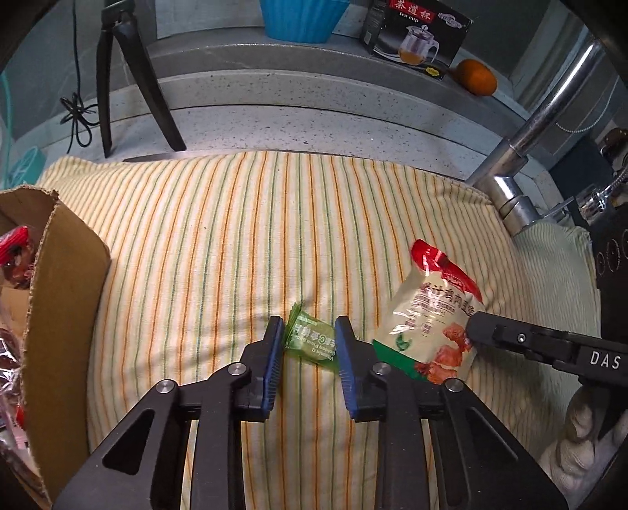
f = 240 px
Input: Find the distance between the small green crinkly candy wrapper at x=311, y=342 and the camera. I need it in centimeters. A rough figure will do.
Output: Around 12 cm.
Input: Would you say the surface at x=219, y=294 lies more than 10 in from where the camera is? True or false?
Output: False.
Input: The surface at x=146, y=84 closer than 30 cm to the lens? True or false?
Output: True.
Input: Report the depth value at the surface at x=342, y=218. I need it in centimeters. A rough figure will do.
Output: Around 16 cm.
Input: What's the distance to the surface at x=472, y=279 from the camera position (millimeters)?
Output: Around 158 mm.
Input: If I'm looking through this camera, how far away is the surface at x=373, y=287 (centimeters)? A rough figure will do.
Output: Around 14 cm.
